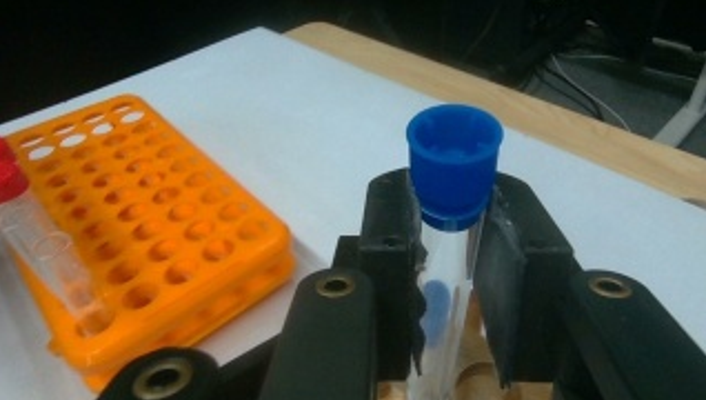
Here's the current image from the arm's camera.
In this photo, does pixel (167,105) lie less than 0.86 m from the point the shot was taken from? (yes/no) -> yes
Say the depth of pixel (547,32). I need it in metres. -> 1.779
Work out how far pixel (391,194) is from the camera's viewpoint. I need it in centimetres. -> 8.5
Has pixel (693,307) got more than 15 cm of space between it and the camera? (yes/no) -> yes
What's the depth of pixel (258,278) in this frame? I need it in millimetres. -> 292
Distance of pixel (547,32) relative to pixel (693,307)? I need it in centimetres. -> 175.0
